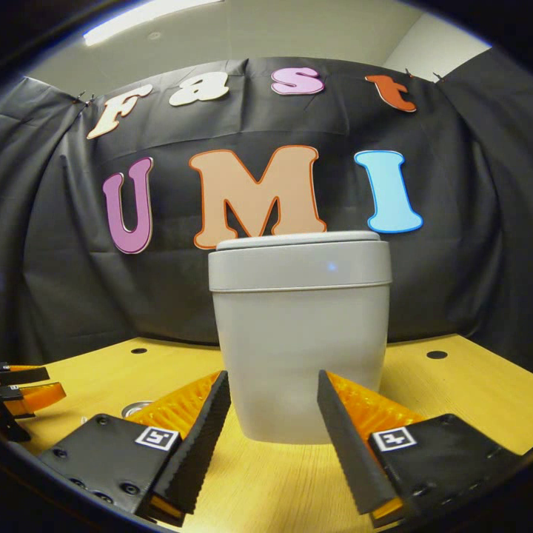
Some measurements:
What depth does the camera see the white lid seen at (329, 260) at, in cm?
21.3
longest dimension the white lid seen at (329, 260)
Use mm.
184
